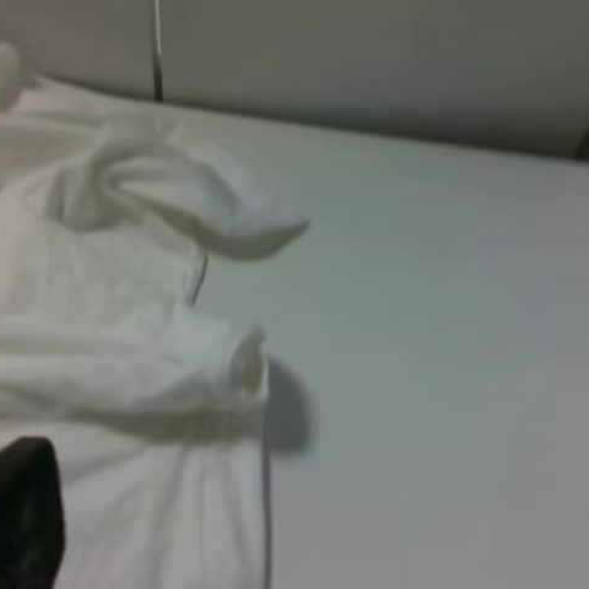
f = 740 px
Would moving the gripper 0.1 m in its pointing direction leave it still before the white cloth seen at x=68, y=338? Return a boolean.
true
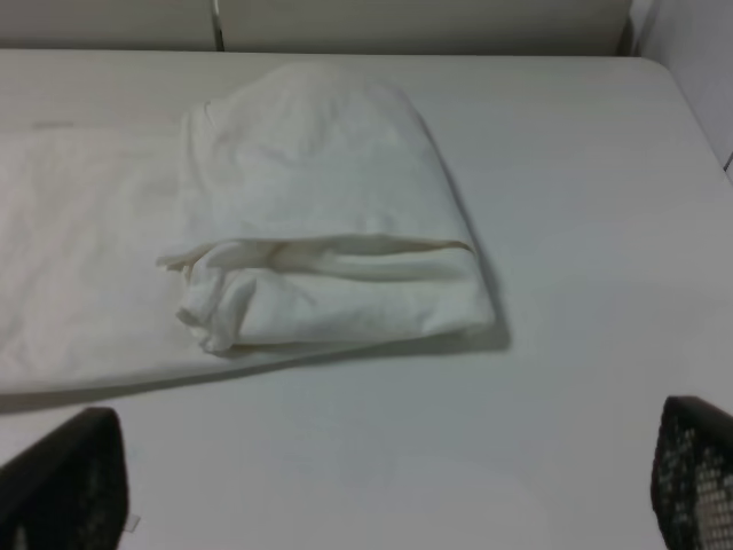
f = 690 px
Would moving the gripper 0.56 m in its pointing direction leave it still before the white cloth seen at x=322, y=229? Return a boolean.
false
